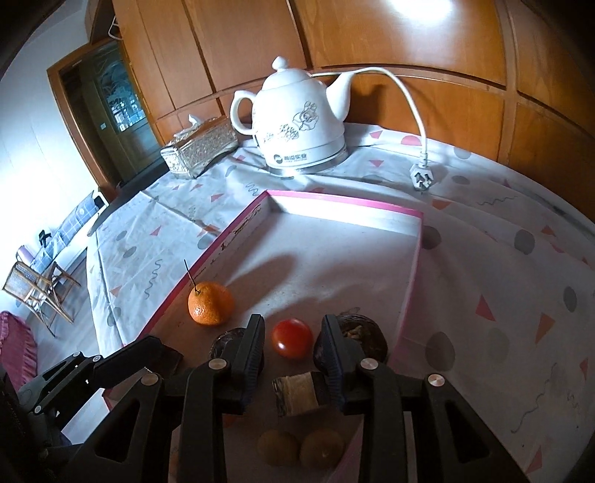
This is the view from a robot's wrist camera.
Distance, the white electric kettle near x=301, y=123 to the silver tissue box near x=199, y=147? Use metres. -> 0.290 metres
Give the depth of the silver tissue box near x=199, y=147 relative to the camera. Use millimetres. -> 454 millimetres
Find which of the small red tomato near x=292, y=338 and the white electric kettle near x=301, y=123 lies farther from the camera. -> the white electric kettle
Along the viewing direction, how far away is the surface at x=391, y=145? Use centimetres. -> 33.0 centimetres
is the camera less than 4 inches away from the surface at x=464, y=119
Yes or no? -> no
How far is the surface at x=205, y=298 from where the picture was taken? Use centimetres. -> 17.3 centimetres
